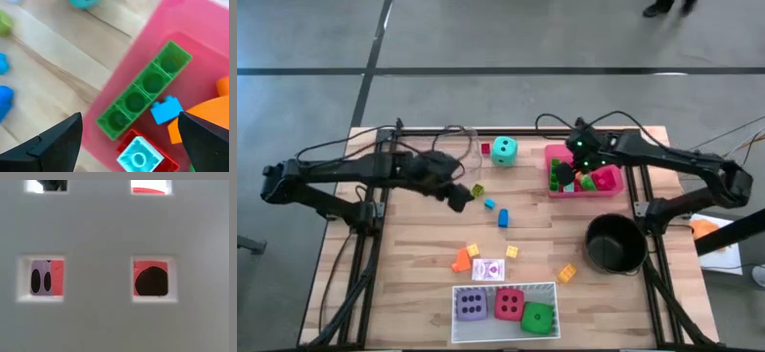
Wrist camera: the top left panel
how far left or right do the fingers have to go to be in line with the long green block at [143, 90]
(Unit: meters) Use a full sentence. The horizontal offset in the image from the tool tip to the long green block at [143, 90] is 0.018 m right.
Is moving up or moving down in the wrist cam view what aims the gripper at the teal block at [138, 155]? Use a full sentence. Aiming the end effector at the teal block at [138, 155] requires, in the camera image, a move down.
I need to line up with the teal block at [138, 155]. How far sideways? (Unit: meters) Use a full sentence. The TCP must translate sideways to align with the teal block at [138, 155], by 0.009 m right.
